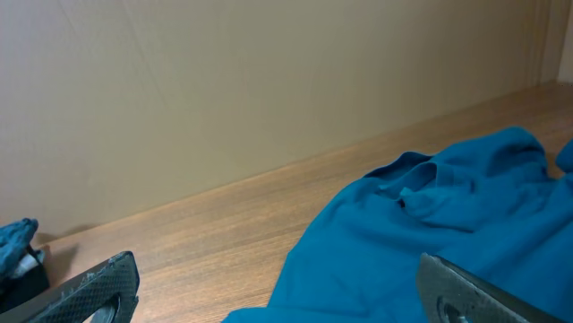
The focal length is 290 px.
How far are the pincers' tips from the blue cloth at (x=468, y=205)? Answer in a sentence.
The distance separating the blue cloth at (x=468, y=205) from the fingertips is 0.293 m.
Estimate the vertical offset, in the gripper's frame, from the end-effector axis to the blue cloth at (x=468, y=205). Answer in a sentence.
The up/down move of the end effector in its own frame that lines it up with the blue cloth at (x=468, y=205) is 0.100 m down.
